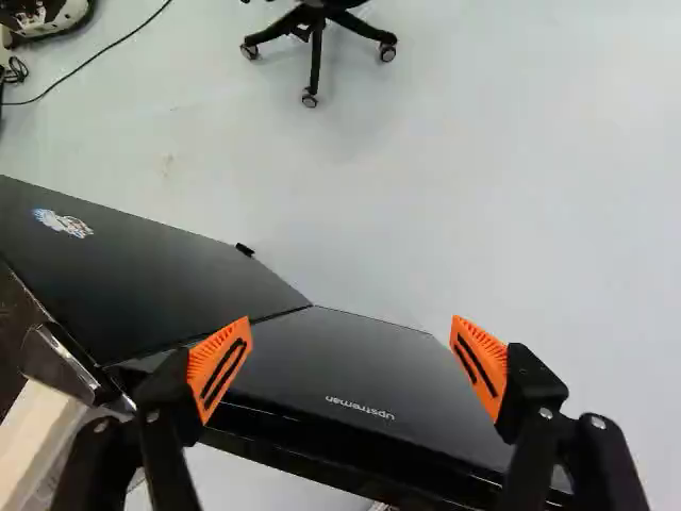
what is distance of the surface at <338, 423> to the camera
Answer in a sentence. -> From the lens, the surface at <338, 423> is about 22.0 cm away.
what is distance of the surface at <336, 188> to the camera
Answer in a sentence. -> From the lens, the surface at <336, 188> is about 106.2 cm away.
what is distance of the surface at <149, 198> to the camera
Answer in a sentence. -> From the lens, the surface at <149, 198> is about 114.7 cm away.
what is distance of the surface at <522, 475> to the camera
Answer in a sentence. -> From the lens, the surface at <522, 475> is about 8.3 cm away.
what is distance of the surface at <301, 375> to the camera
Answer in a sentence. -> From the lens, the surface at <301, 375> is about 29.8 cm away.
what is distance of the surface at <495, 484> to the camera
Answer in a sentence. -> From the lens, the surface at <495, 484> is about 19.5 cm away.
